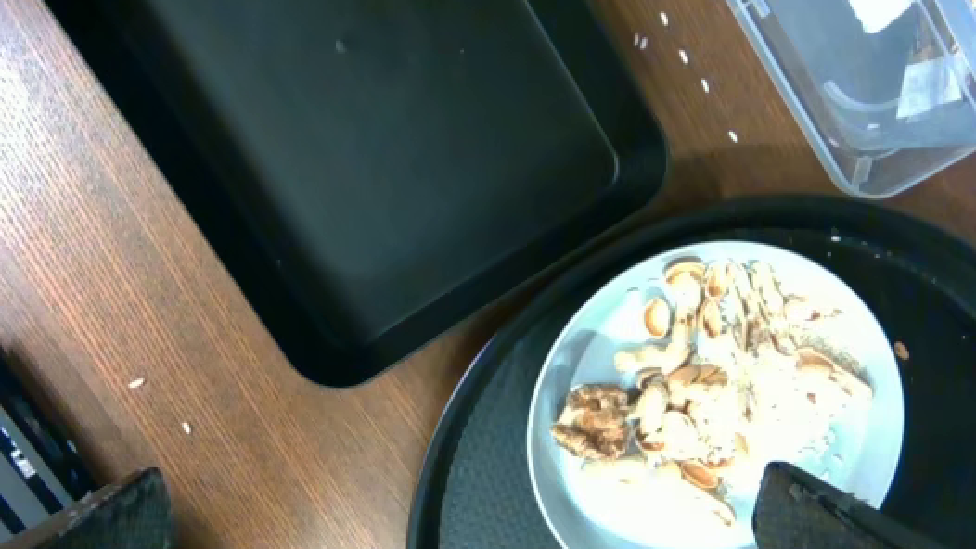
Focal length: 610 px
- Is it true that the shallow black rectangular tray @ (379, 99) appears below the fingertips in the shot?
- No.
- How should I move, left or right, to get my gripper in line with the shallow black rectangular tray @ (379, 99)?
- Left.
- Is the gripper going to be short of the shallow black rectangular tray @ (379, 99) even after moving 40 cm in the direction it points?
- No
